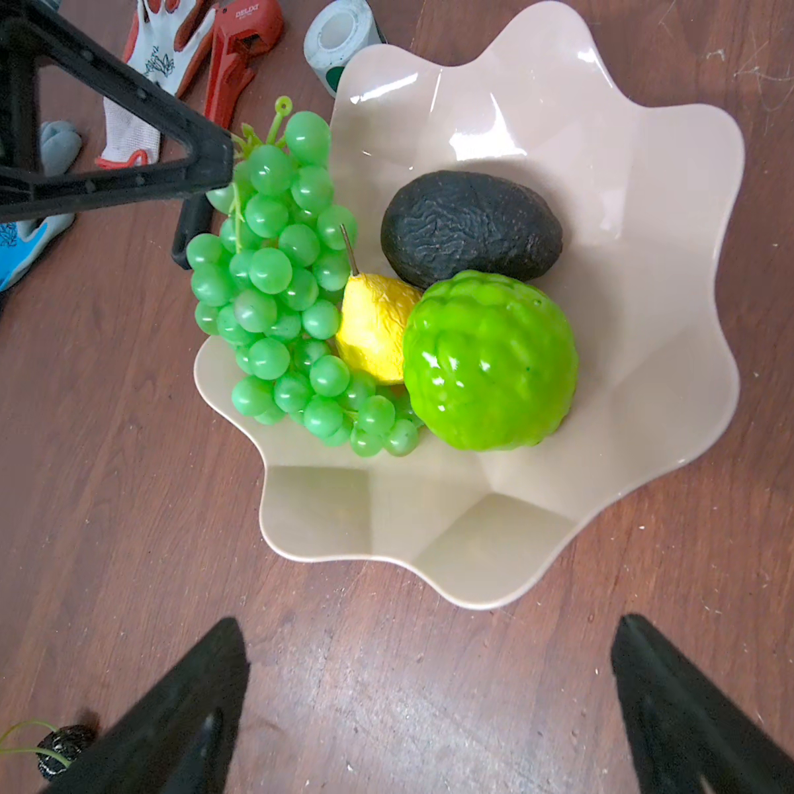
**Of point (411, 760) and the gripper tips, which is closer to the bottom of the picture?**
point (411, 760)

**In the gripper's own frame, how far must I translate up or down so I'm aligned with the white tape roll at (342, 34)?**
up 15.3 cm

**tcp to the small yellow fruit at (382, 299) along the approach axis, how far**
around 14.4 cm

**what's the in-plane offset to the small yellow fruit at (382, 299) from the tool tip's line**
left 2.0 cm, up 2.8 cm

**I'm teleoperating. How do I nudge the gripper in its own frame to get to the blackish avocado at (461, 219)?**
right 1.7 cm, up 6.0 cm, forward 15.3 cm

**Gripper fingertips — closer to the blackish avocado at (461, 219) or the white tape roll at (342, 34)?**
the blackish avocado

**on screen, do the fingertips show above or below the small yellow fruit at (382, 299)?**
below

